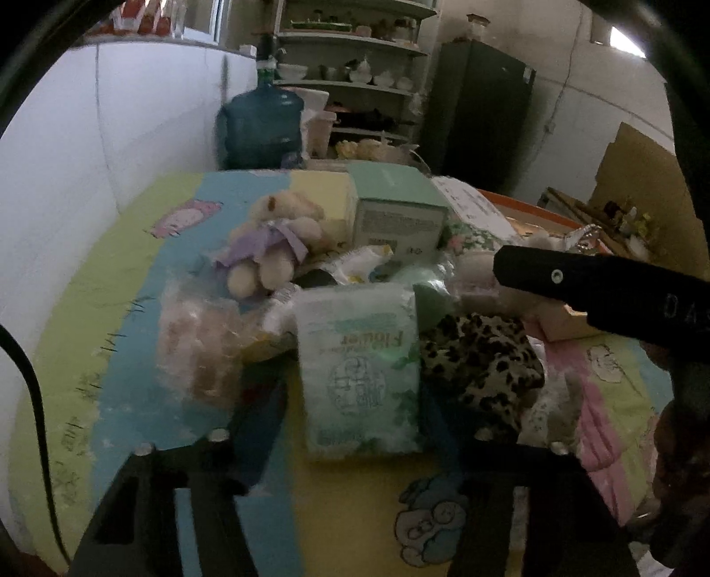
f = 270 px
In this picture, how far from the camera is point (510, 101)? 119.6 cm.
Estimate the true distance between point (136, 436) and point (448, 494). 17.3 cm.
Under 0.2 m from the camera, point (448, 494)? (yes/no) Yes.
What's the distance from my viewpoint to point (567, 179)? 122.3 cm.
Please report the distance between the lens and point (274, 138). 70.2 cm.
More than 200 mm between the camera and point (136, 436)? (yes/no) No.
